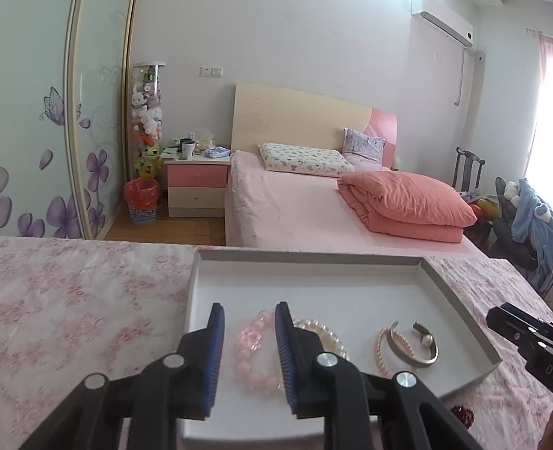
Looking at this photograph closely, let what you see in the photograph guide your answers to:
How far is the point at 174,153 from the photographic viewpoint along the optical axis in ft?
5.63

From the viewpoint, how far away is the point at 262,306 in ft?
0.88

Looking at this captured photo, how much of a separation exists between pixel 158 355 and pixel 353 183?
4.536 ft

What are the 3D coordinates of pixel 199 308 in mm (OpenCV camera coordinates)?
(-76, 83, 247)

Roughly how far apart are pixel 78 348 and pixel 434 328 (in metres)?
0.39

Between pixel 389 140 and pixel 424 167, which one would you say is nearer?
pixel 389 140

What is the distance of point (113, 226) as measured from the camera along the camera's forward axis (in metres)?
1.65

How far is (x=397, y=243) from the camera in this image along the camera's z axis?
1138 mm

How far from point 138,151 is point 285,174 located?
110.2 cm

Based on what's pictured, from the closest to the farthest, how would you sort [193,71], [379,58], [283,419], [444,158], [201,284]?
1. [283,419]
2. [201,284]
3. [193,71]
4. [379,58]
5. [444,158]

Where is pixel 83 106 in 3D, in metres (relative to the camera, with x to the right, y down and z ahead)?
(-1.037, -0.690, 1.058)

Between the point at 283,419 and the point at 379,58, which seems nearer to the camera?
the point at 283,419

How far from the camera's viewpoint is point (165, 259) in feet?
1.02

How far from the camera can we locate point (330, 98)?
78.24 inches

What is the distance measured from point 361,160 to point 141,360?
213.2cm

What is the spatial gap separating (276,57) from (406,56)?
1.29 m

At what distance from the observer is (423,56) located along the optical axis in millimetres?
1940

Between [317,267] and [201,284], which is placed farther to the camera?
[317,267]

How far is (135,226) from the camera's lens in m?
1.69

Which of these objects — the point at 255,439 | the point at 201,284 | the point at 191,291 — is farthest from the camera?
the point at 201,284

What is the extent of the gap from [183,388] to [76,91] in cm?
152.2

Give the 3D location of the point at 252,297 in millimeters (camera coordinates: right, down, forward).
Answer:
(-26, 77, 276)

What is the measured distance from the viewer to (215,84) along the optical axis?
5.959 ft
